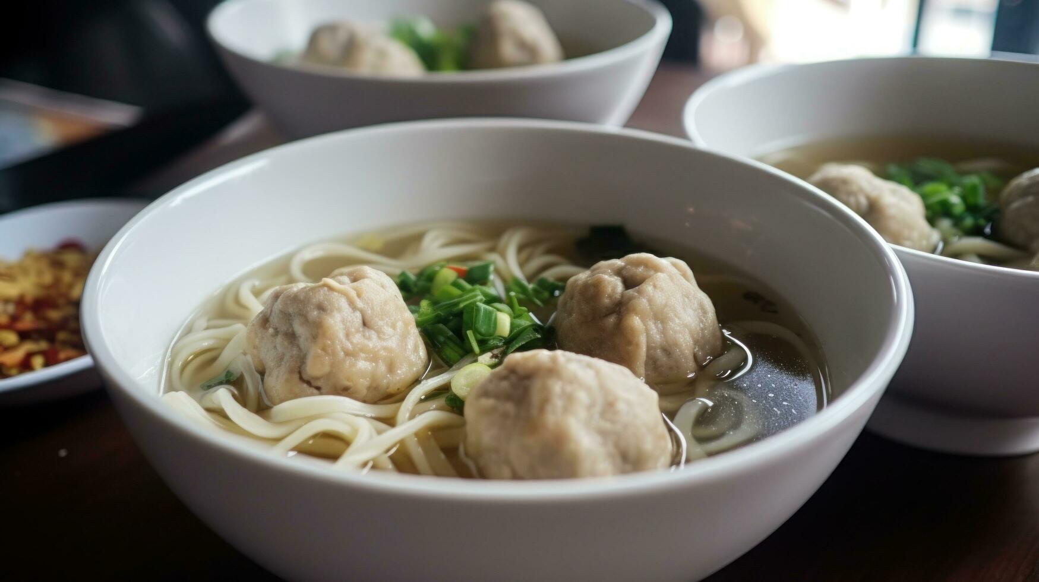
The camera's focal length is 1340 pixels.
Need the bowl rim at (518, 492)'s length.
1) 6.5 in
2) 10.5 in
1
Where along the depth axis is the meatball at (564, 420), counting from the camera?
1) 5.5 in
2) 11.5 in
2
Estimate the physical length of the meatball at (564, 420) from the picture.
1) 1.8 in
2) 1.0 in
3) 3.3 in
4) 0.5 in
1
